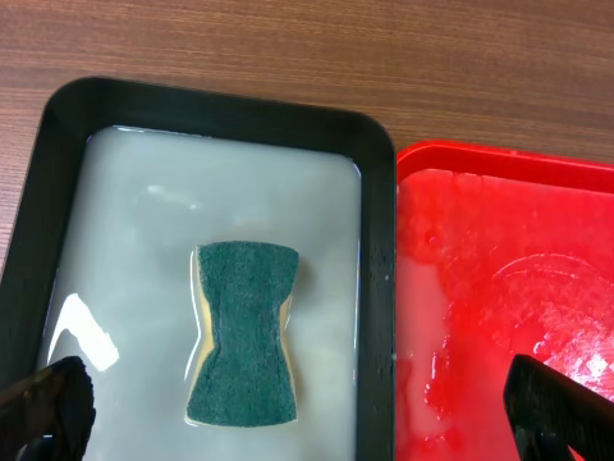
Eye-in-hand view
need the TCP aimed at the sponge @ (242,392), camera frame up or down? down
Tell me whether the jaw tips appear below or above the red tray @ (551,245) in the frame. below
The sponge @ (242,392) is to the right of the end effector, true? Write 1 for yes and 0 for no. 0
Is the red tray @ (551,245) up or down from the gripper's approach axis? down
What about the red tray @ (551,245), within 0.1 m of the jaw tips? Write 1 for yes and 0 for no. 0
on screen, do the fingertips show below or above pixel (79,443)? above
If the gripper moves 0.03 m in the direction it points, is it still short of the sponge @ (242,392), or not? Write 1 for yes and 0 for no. 1
